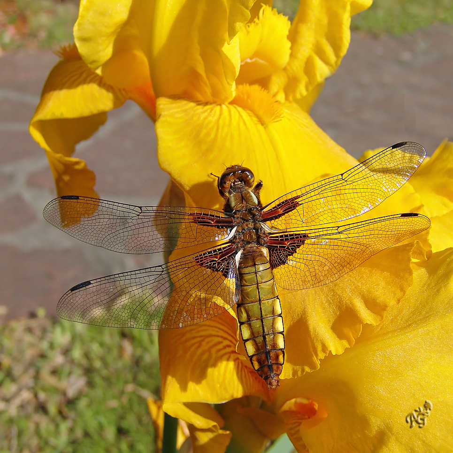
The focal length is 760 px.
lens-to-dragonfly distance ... 14.9 cm
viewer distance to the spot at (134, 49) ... 16.1 cm
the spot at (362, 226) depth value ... 14.5 cm
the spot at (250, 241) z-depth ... 15.0 cm
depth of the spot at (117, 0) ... 15.0 cm
